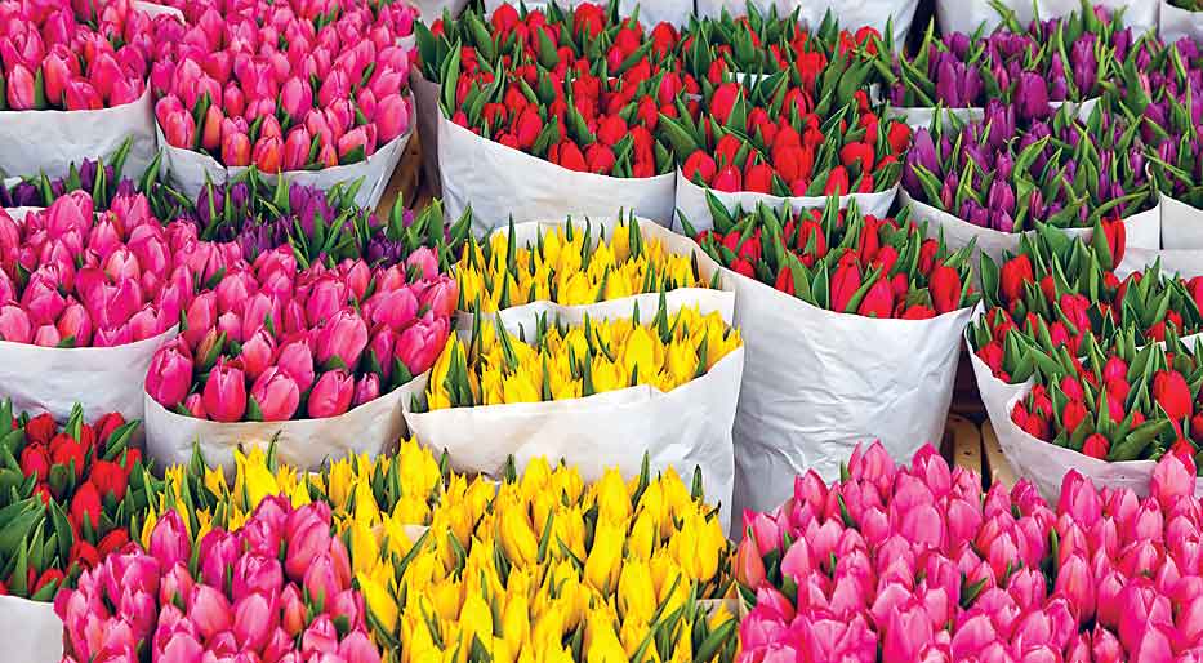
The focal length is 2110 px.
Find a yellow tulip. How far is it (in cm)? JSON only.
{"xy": [606, 555], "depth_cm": 181.4}
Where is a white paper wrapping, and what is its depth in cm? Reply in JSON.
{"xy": [598, 425], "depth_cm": 202.0}
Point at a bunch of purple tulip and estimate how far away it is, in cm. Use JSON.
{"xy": [1029, 169], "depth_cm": 244.1}
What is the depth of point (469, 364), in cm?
212.9
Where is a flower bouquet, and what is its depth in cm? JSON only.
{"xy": [586, 391], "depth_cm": 203.7}
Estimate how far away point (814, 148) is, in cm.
243.8
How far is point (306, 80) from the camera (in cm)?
245.7
